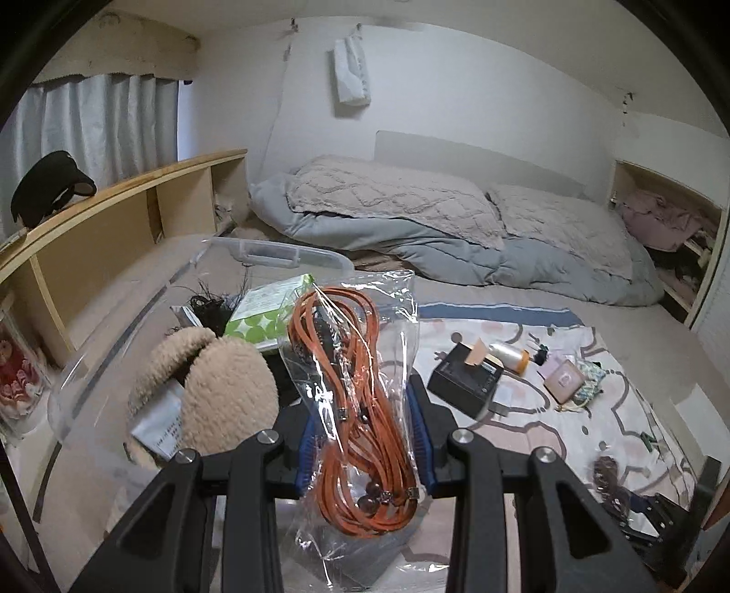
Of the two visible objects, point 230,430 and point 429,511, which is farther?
point 429,511

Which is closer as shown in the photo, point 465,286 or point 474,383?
point 474,383

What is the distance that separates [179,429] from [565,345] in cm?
73.8

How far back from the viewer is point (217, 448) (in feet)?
0.540

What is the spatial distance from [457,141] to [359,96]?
46.9 centimetres

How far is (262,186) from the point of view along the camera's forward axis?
2.264ft

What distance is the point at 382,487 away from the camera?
0.315 ft

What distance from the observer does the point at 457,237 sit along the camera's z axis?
789 millimetres

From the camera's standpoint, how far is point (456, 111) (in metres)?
0.921

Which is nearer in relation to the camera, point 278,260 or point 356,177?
point 278,260

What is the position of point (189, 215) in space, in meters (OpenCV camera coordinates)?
(-0.616, -0.351, 0.820)

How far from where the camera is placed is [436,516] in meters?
0.269

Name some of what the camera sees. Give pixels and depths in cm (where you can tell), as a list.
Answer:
- green dotted packet (267, 314): 31.0 cm
- bed (607, 319)
- clear plastic storage bin (269, 253)

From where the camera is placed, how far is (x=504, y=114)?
2.970 ft

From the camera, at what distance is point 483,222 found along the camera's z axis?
0.790 metres

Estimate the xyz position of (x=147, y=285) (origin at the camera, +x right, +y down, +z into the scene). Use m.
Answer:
(-0.569, -0.075, 0.581)

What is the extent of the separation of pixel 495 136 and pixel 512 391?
1.127 meters

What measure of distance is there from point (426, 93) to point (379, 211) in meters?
0.667
